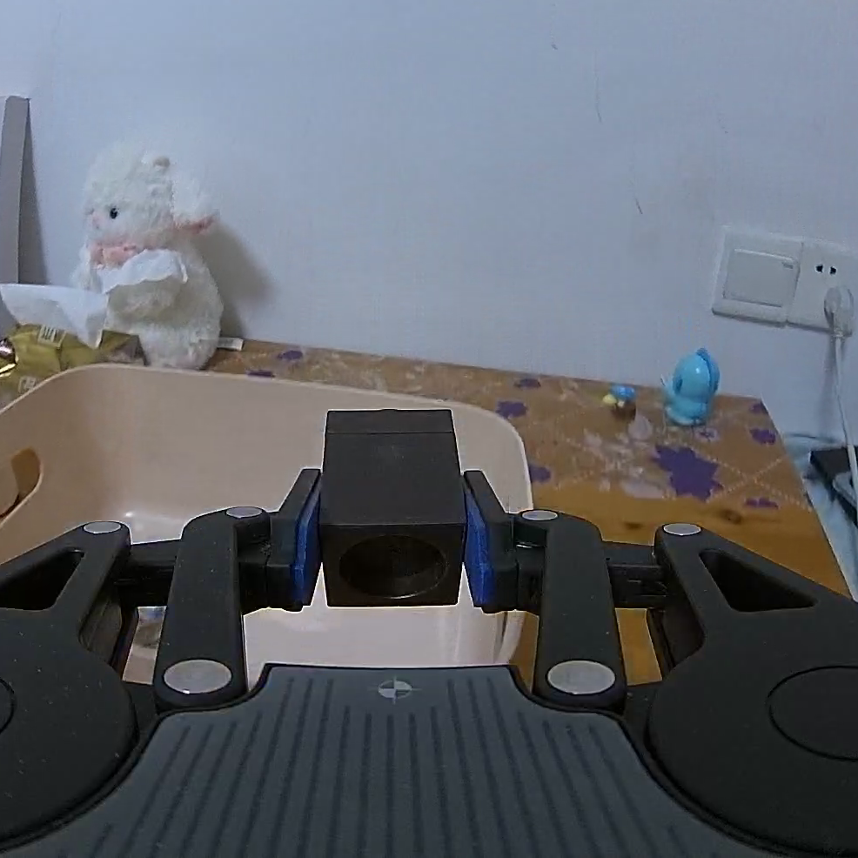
A grasp on the black block requires a jaw opening of about 2.7 cm.
The true length of the black block, not its pixel size, is 4.1 cm.
Of the black block and the small figurine at (x=694, y=380), the shallower in depth is the black block.
